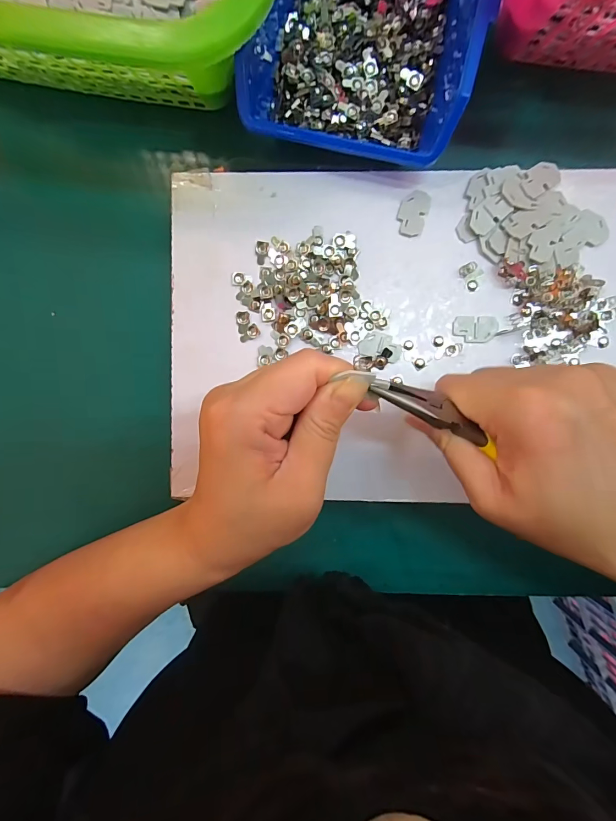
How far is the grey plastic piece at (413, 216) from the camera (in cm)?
23.0
